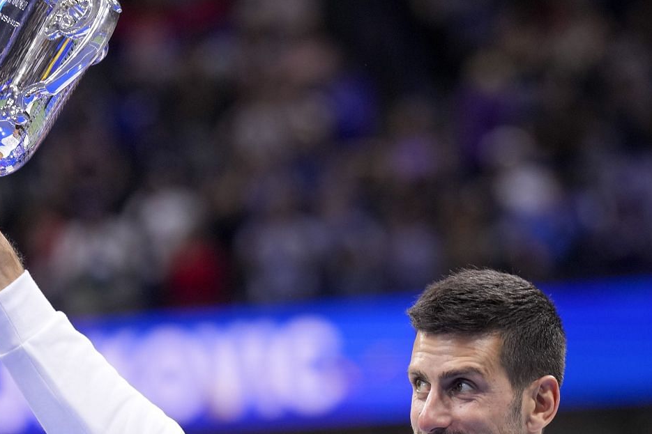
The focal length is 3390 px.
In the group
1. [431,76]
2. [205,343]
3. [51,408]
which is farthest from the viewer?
[431,76]

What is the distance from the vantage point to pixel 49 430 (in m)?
5.39

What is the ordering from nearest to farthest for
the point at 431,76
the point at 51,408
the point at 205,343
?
the point at 51,408, the point at 205,343, the point at 431,76

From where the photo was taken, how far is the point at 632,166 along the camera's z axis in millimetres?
22452

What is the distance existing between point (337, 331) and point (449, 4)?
6457mm

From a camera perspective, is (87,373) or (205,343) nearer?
(87,373)

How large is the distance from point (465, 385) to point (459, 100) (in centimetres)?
1876

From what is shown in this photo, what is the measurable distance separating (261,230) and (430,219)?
43.5 inches

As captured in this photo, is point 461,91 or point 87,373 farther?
point 461,91

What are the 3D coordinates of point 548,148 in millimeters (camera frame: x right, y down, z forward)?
(1502, -462, 22852)

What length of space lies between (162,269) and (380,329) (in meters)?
1.88

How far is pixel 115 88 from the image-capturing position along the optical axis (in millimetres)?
24766

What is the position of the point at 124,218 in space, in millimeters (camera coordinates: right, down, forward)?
(-1330, 10, 22436)

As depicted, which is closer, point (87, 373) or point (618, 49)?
point (87, 373)

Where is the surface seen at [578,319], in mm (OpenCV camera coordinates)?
(1510, 613, 20228)

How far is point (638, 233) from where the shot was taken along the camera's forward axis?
69.6 ft

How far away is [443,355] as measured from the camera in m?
5.42

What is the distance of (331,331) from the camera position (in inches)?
804

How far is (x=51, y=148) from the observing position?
77.1 ft

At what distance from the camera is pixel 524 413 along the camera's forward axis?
5555 millimetres

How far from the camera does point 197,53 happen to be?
984 inches

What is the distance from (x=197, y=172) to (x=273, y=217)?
145 cm

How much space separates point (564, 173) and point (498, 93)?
1266 mm
